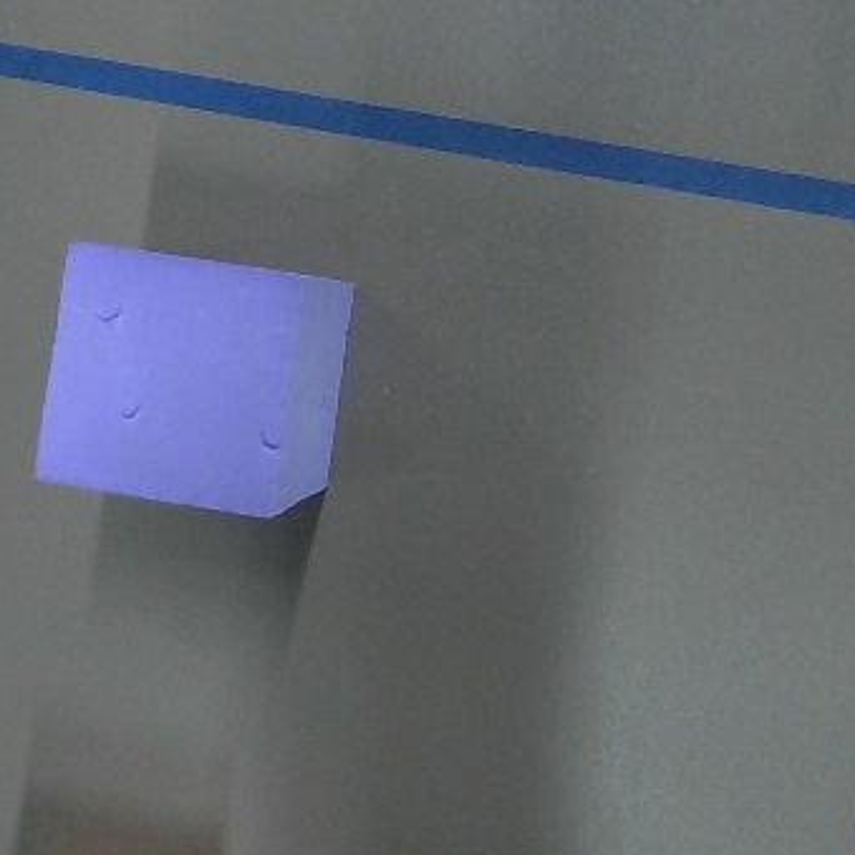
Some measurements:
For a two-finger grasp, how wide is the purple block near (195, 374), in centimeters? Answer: 7.7
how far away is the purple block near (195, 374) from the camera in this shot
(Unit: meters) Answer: 0.286
